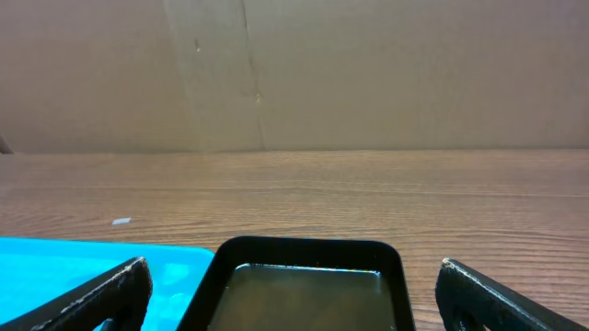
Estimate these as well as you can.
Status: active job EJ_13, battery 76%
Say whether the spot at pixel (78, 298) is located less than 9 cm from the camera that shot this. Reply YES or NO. YES.
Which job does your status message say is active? The active job is EJ_13.
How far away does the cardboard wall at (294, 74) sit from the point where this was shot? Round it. Around 58 cm.
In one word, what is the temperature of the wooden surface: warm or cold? Unknown
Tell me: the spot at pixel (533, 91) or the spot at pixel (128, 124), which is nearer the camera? The spot at pixel (533, 91).
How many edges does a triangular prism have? Nine edges
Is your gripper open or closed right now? My gripper is open, with its two fingers wide apart.
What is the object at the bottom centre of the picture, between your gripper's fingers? A black tray
